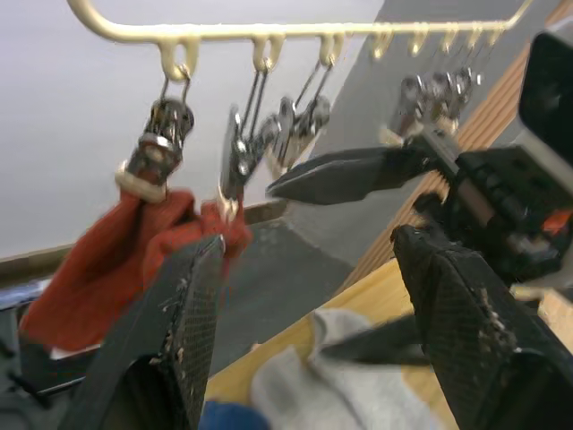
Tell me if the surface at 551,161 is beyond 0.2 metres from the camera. No.
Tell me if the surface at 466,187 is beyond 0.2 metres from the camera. No.
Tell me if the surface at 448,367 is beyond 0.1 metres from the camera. No.
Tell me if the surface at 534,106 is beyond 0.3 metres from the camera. No.
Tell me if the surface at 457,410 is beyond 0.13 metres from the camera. No.
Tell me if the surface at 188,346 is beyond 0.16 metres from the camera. No.
